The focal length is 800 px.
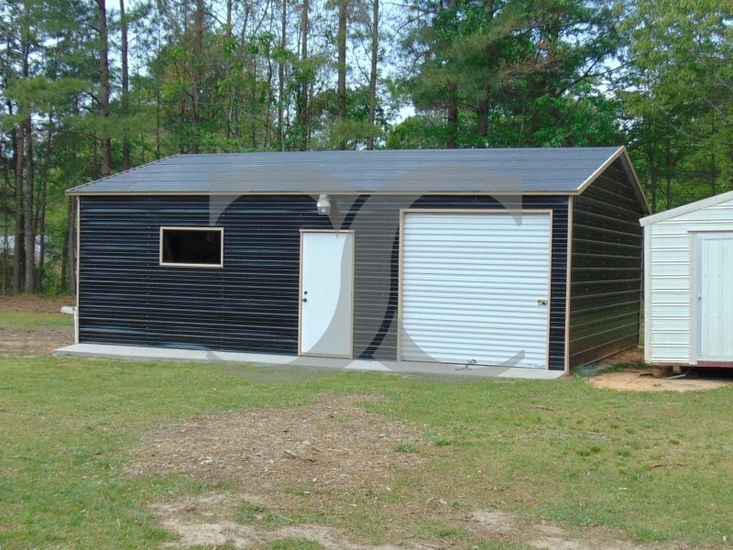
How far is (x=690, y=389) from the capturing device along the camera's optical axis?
9586mm

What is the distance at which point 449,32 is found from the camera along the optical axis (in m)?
22.2

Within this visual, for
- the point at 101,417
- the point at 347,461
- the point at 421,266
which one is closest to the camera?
the point at 347,461

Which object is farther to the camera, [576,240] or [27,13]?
[27,13]

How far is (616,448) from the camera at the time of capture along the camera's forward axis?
21.5 feet

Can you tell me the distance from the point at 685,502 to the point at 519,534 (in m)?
1.30

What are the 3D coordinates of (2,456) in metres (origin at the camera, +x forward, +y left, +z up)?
(6.01, 2.73, -1.36)

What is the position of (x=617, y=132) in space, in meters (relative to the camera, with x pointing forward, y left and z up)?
(22.67, -7.07, 4.02)

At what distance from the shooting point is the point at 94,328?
43.9 feet

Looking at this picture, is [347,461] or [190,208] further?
[190,208]

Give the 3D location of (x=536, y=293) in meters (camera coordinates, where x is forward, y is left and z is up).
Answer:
(10.94, -2.31, -0.26)

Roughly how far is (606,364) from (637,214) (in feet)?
11.8

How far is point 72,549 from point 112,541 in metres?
0.21

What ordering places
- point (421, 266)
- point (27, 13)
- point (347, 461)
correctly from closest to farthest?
point (347, 461)
point (421, 266)
point (27, 13)

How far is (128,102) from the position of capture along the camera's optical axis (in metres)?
23.9

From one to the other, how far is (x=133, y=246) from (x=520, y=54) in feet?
42.7

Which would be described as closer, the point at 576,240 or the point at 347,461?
the point at 347,461

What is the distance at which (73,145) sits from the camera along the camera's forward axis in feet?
84.5

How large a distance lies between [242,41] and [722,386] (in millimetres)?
20965

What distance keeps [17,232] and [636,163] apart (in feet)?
63.5

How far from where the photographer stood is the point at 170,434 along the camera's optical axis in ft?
22.4

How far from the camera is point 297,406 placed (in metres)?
8.05

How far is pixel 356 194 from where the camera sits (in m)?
11.8
